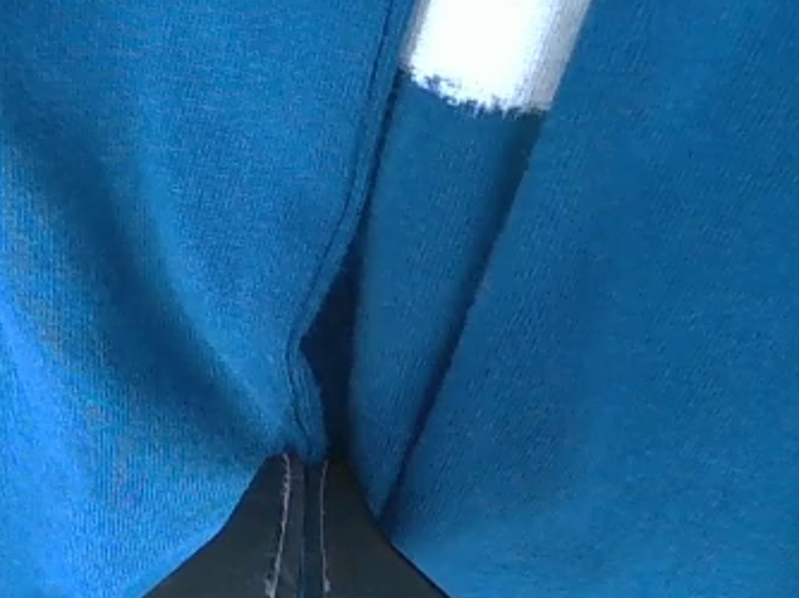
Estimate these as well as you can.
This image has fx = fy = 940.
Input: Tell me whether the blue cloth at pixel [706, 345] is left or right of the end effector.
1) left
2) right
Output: 2
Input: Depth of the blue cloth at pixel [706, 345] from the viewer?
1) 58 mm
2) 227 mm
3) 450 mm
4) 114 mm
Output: 4
